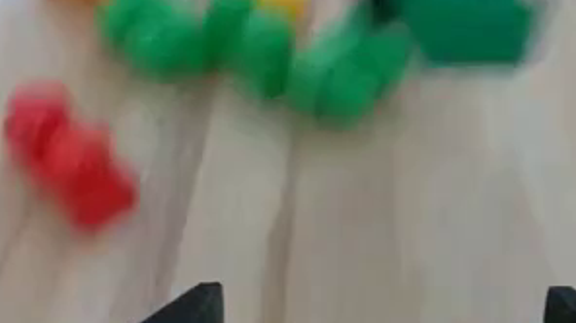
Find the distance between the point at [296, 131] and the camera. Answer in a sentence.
Looking through the camera, the point at [296, 131] is about 0.321 meters away.
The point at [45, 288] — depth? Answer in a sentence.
The camera is separated from the point at [45, 288] by 0.258 meters.
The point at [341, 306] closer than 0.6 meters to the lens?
yes
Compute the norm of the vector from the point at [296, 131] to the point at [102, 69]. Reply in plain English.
Straight-line distance, the point at [296, 131] to the point at [102, 69]: 0.114 meters.
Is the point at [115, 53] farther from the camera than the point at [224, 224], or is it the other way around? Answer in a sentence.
Of the pair the point at [115, 53] and the point at [224, 224], the one farther out is the point at [115, 53].
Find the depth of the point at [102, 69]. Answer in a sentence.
From the viewpoint of this photo, the point at [102, 69] is 0.350 meters away.
